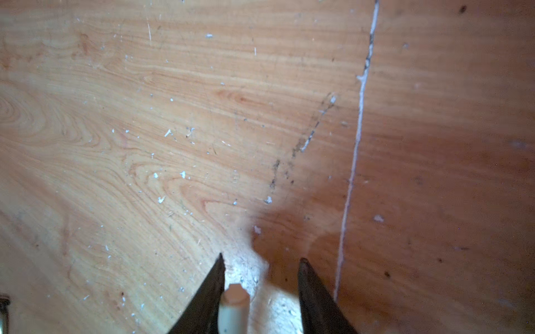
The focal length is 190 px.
How far to the side of the end effector does the tan pen at pixel (234, 307) lie?
left by 0.009 m
camera to the tan pen at pixel (234, 307) distance pls
[A] 0.045 m [B] 0.073 m
B
